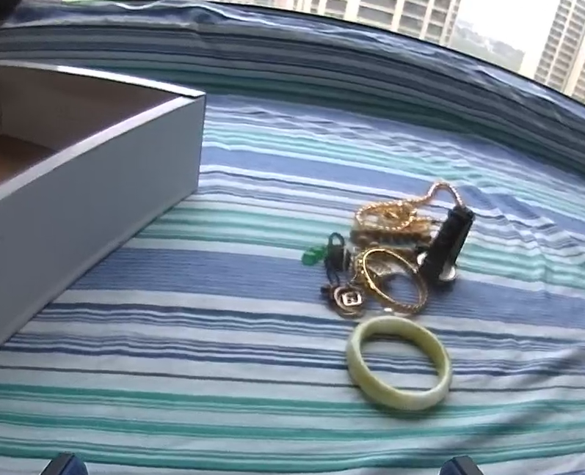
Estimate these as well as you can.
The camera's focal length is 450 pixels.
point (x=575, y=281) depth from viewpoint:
0.45 meters.
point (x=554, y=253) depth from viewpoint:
0.50 meters.
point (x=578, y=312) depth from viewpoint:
0.40 meters.
